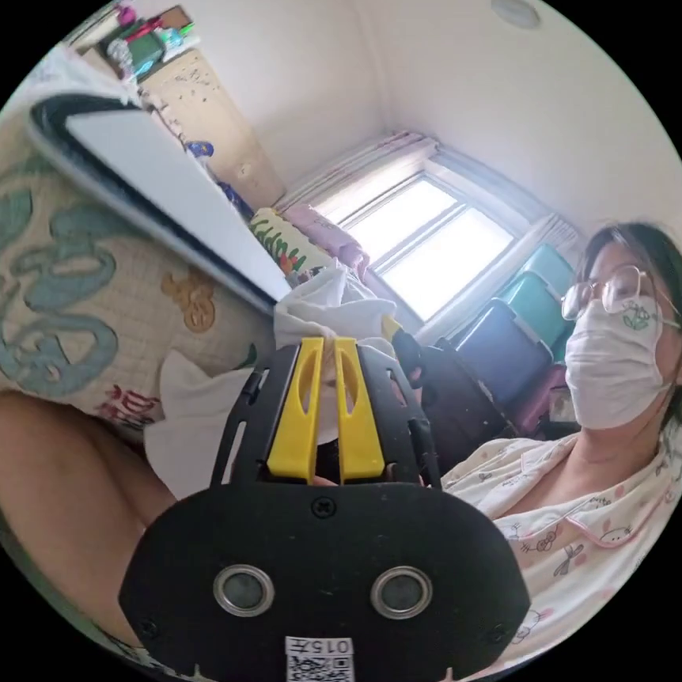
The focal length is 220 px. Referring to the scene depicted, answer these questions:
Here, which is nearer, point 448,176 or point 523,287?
point 523,287

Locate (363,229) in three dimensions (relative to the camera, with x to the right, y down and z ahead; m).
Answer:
(0.295, -1.408, 2.595)

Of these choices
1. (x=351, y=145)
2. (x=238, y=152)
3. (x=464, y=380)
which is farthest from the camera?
(x=351, y=145)

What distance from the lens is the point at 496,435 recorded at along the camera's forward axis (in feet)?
3.09

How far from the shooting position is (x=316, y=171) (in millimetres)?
2523

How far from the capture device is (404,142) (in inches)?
89.11

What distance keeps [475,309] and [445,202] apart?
176.4cm

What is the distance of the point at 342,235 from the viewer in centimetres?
156.2

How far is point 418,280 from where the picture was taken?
7.492 ft

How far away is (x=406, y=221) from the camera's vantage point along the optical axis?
249.7cm

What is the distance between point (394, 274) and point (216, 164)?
2359 mm

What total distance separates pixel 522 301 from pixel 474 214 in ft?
6.20

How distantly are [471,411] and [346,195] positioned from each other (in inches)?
98.66

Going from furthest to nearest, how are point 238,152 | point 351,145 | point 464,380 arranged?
point 351,145
point 238,152
point 464,380

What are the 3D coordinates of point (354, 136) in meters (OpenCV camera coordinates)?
(0.237, -2.918, 2.364)

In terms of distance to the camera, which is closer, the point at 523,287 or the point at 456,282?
the point at 523,287

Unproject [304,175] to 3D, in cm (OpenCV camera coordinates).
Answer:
(-49.1, -229.6, 254.6)

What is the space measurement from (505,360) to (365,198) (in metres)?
2.47

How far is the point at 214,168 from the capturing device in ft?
5.64

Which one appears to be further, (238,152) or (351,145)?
(351,145)

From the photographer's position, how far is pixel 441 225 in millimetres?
2358

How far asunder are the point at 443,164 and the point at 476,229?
3.456ft

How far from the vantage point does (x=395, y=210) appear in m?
2.58
